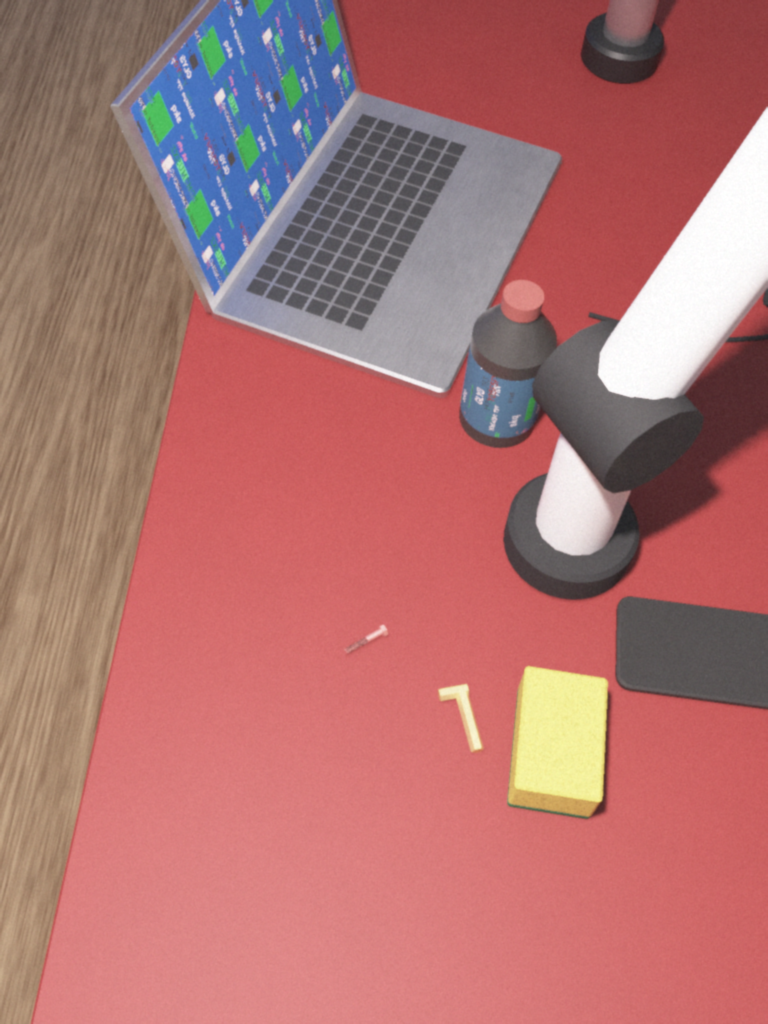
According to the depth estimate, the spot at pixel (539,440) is 93.0 cm from the camera.
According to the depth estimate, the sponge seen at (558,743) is 74.6 cm from the camera.
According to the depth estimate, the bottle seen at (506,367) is 83.9 cm from the camera.
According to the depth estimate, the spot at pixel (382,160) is 108.7 cm from the camera.
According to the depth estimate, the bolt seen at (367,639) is 81.9 cm from the camera.
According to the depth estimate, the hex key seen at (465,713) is 78.9 cm from the camera.
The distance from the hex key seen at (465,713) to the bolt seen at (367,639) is 9.0 cm.
